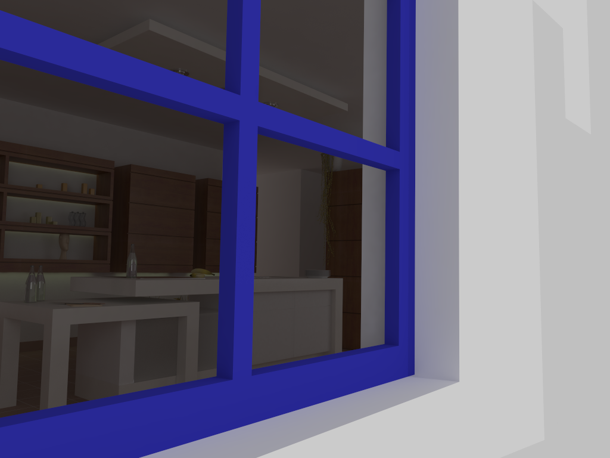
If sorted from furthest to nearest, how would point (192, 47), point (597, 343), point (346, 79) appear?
point (346, 79)
point (192, 47)
point (597, 343)

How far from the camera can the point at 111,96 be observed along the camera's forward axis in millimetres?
5080

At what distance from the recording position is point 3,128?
5.21 m

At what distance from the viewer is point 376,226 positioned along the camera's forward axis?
1.02 m

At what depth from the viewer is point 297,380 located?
27.6 inches

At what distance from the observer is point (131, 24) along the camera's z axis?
3.55 m

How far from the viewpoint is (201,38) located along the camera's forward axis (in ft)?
12.3

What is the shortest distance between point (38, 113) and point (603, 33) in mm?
5244

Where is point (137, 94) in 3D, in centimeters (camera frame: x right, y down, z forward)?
(-17, -14, 54)

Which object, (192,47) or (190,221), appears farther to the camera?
(190,221)

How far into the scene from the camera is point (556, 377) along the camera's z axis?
4.40 ft

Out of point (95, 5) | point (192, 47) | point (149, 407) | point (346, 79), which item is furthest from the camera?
point (346, 79)

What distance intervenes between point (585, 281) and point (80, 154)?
5.43 m

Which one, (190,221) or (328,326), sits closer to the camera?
(328,326)

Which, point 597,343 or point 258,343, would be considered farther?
point 258,343

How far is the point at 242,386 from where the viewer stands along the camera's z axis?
24.6 inches

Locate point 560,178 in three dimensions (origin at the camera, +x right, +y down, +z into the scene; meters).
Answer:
(0.69, -0.14, 1.43)

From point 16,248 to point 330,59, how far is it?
3564mm

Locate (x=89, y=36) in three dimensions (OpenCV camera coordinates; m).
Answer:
(-1.53, -1.36, 3.75)

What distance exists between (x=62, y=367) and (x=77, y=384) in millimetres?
768

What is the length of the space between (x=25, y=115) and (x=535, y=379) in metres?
5.56

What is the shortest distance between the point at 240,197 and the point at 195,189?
6.38m

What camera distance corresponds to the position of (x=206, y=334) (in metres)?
3.79
